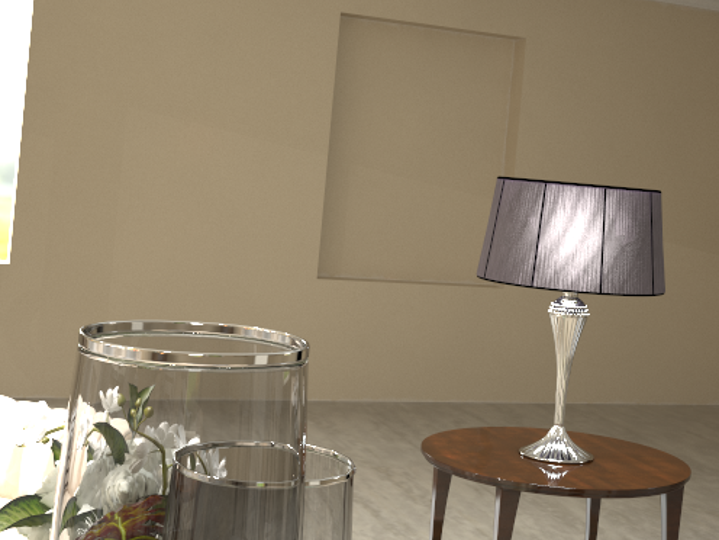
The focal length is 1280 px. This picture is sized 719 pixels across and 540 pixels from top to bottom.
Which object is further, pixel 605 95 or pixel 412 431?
pixel 605 95

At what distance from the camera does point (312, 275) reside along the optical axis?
648 centimetres

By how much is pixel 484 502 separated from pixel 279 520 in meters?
3.55

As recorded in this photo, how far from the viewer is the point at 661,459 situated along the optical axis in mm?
3263

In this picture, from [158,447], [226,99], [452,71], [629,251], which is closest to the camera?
[158,447]

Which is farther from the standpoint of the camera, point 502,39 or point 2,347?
point 502,39

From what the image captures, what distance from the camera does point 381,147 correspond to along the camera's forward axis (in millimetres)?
6672

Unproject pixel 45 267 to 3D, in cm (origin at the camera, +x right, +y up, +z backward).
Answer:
(-143, 2, -608)

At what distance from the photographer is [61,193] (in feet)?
19.9

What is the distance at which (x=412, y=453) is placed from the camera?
5497 millimetres

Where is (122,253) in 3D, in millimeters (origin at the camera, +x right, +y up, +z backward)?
(-1102, 85, -6183)

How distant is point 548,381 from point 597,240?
4063 mm

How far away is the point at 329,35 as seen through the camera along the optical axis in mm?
6373

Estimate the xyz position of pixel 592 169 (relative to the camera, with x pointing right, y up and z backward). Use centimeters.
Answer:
(127, 55, -690)

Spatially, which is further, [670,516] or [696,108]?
[696,108]

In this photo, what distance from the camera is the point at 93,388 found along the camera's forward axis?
4.19ft

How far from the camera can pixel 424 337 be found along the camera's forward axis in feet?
22.0

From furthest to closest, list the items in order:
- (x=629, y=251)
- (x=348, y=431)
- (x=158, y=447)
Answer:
(x=348, y=431) > (x=629, y=251) > (x=158, y=447)

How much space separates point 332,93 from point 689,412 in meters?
2.61

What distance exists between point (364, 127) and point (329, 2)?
26.6 inches

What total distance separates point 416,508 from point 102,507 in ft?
11.3

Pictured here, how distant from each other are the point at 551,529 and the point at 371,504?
643mm

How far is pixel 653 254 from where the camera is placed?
3.04 metres
